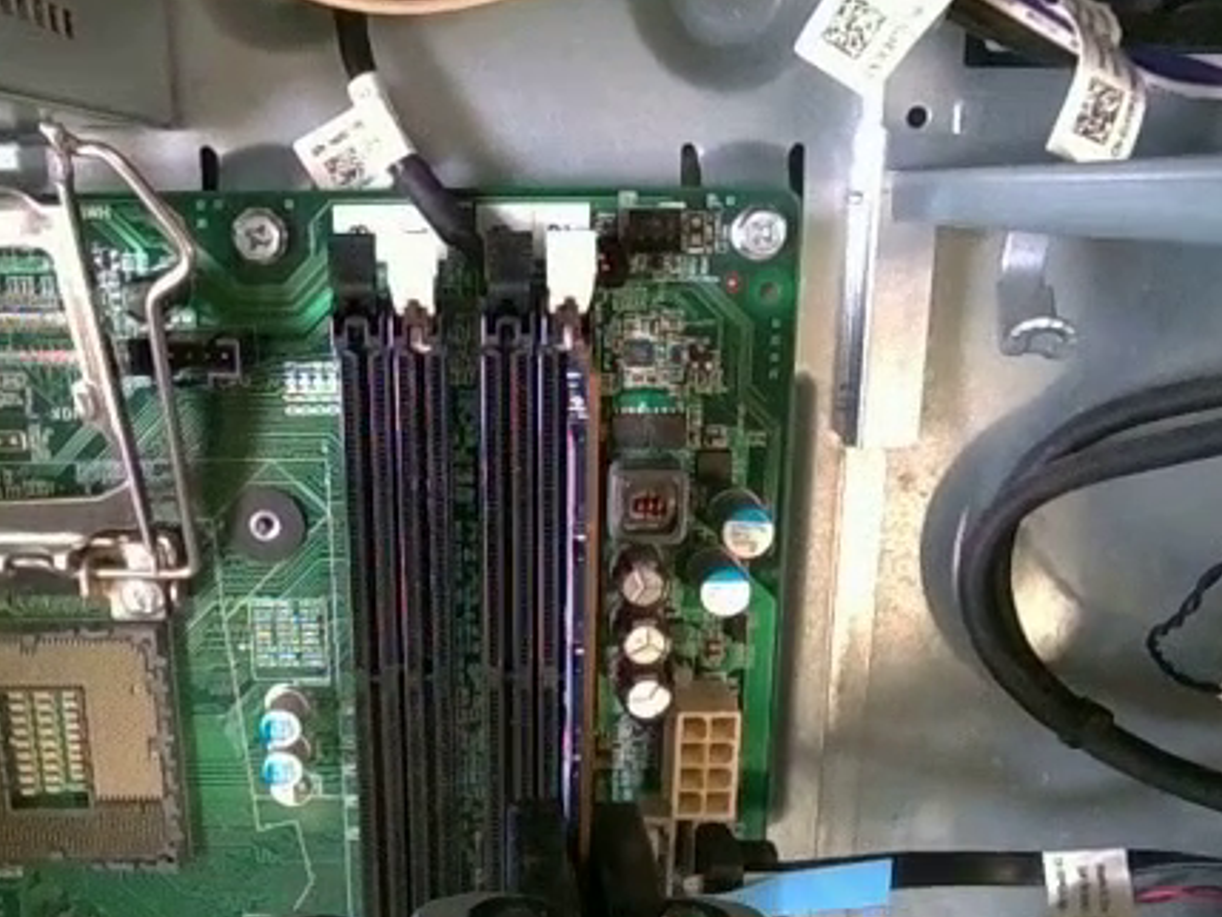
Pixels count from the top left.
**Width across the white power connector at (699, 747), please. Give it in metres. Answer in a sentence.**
Width-wise, the white power connector at (699, 747) comes in at 0.012 metres.

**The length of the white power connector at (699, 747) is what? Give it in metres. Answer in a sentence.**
Based on the photo, the length of the white power connector at (699, 747) is estimated at 0.022 metres.

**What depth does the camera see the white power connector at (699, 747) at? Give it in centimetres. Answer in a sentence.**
From the viewpoint of this photo, the white power connector at (699, 747) is 17.4 centimetres away.

